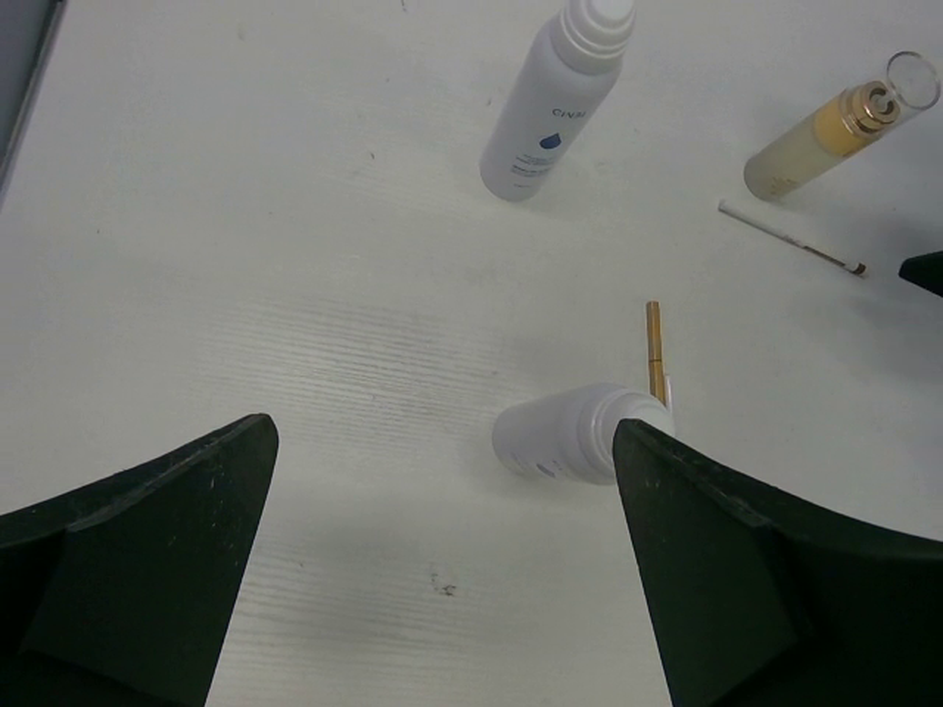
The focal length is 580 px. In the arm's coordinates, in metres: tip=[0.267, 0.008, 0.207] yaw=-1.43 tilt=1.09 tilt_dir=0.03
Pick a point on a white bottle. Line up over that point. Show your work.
White bottle: at (570, 69)
Going straight down, the gripper lands at: (387, 454)
Gap right in the image ≈ 0.065 m
Gap up in the image ≈ 0.164 m
Image right, in the arm's axes = (cos(yaw), sin(yaw)) = (cos(-1.43), sin(-1.43)) = (0.140, -0.990)
Image up, in the arm's axes = (-sin(yaw), cos(yaw)) = (0.990, 0.140)
Move = gap right · image right + gap up · image up = 0.065 · (0.140, -0.990) + 0.164 · (0.990, 0.140) = (0.171, -0.041) m
New position = tip + move = (0.267, 0.008) + (0.171, -0.041) = (0.438, -0.033) m
Distance to move = √(0.171² + (-0.041)²) = 0.176 m
Lined up to begin with (within 0.02 m)? 0.176 ≥ 0.02, so no
